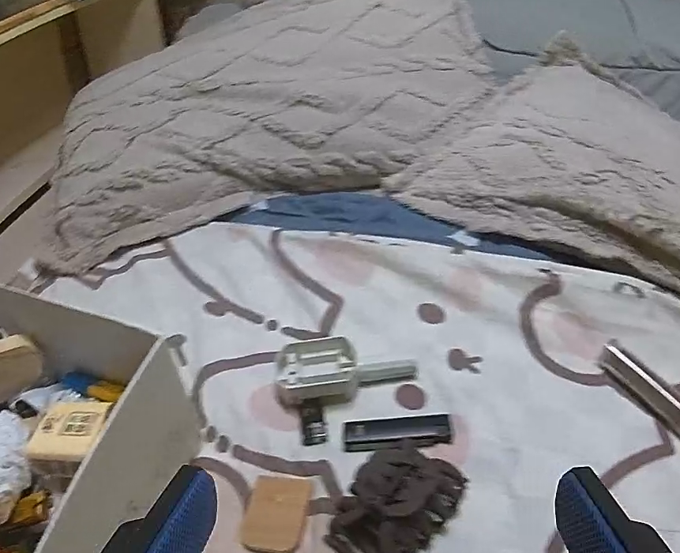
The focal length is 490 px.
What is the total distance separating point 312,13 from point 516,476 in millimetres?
659

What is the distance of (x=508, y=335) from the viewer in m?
0.387

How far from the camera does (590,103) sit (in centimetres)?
56.2

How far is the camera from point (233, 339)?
0.429 m

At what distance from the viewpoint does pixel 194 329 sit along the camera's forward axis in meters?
0.439

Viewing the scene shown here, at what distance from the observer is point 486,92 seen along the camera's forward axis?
2.132ft

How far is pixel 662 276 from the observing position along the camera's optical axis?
37.5cm

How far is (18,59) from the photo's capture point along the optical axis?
0.809m

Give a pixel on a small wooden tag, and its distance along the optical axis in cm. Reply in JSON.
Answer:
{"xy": [276, 515], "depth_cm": 29.1}

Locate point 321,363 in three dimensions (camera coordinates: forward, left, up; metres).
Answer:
(0.367, 0.015, -0.066)

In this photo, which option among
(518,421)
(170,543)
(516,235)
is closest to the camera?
(170,543)

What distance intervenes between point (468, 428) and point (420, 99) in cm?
45.8

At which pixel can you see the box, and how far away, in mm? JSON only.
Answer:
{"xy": [124, 430], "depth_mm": 250}

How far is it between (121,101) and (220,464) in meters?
0.507

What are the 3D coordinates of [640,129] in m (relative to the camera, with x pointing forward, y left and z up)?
(0.513, -0.369, 0.200)

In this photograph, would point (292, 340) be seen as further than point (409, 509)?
Yes

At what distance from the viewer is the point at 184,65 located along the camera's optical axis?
637 mm

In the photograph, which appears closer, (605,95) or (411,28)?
(605,95)

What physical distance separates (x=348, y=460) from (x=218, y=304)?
0.692ft
